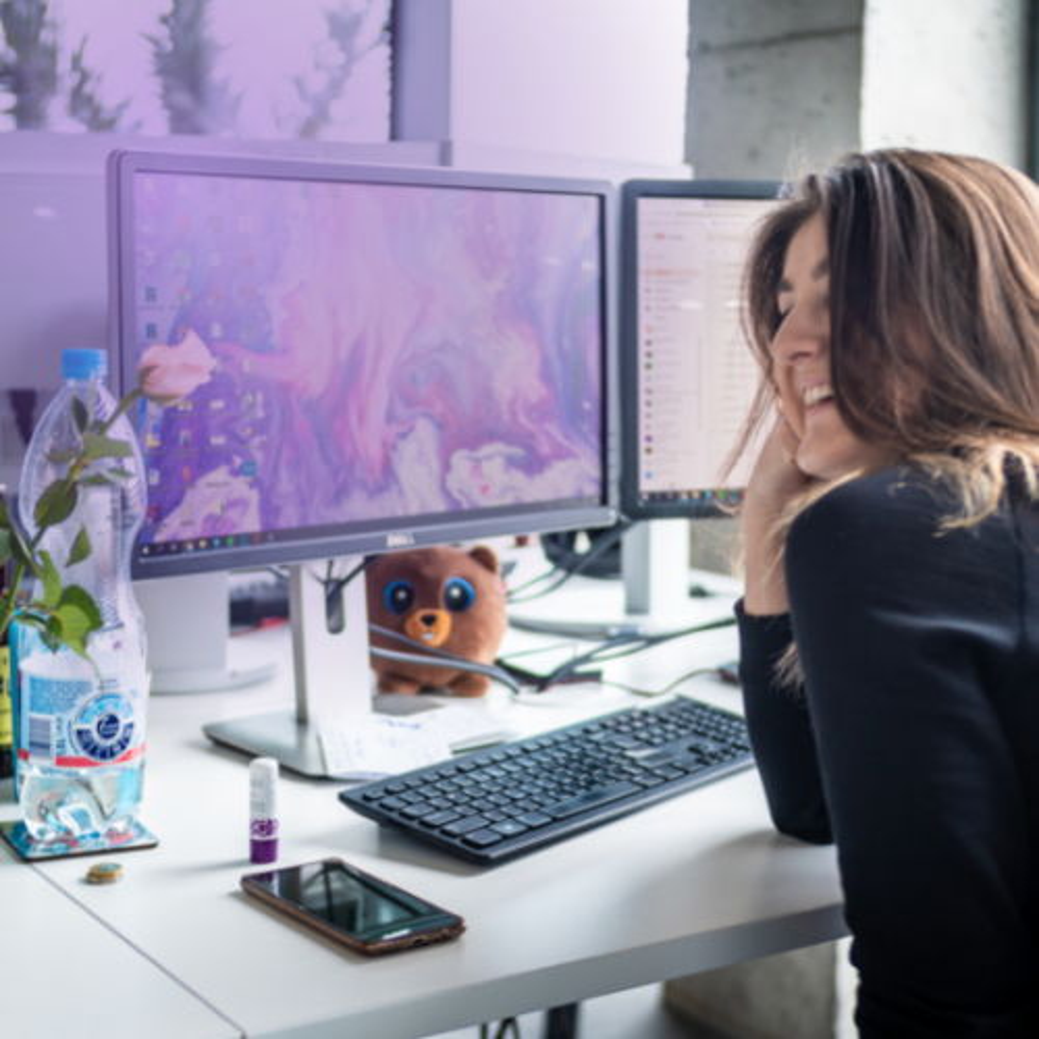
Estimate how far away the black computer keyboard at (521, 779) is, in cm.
99.1
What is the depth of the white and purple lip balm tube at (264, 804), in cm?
86.8
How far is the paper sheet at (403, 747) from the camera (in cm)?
112.3
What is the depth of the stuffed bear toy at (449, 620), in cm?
137.3
